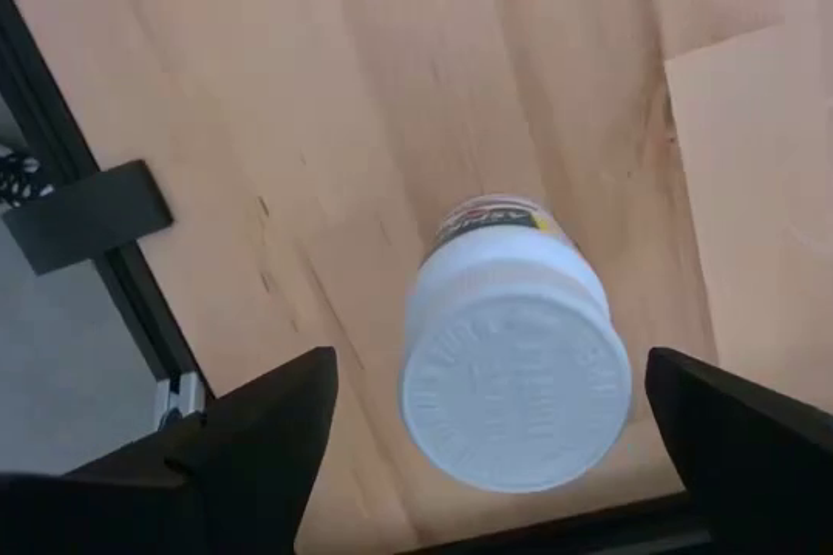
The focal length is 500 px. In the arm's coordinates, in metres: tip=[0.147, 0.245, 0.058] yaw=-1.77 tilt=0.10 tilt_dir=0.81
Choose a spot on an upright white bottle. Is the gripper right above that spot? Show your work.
Upright white bottle: pixel (518, 377)
Going straight down, the gripper lands at: (498, 365)
Gap right in the image ~ 0.003 m
Gap up in the image ~ 0.008 m (as if seen from straight overhead; perspective puts the point's pixel below the landing spot)
Image right, in the arm's axes = (cos(yaw), sin(yaw)) = (cos(-1.77), sin(-1.77)) = (-0.198, -0.980)
Image up, in the arm's axes = (-sin(yaw), cos(yaw)) = (0.980, -0.198)
Move = gap right * image right + gap up * image up = 0.003 * (-0.198, -0.980) + 0.008 * (0.980, -0.198) = (0.007, -0.005) m
Goal = tip + move = (0.147, 0.245) + (0.007, -0.005) = (0.154, 0.240) m
Length of the move = sqrt(0.007**2 + (-0.005)**2) = 0.009 m
Lined up (within 0.02 m)? 0.009 < 0.02, so yes
